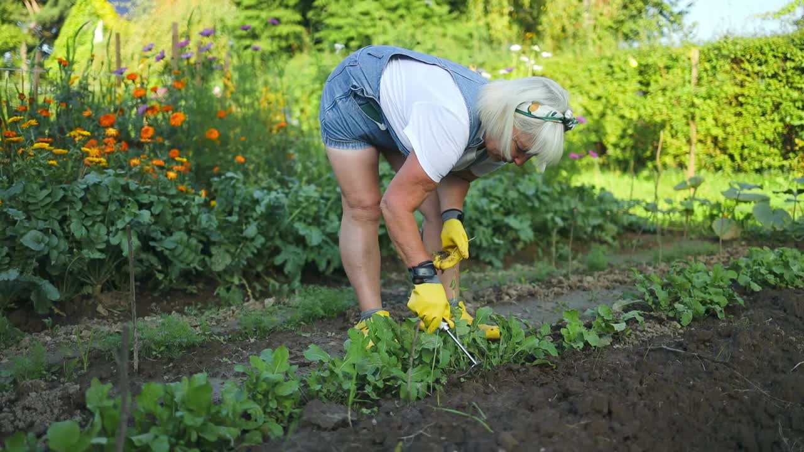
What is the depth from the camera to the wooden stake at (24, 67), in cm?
459.0
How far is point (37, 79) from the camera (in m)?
3.91
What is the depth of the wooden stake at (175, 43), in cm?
536.9
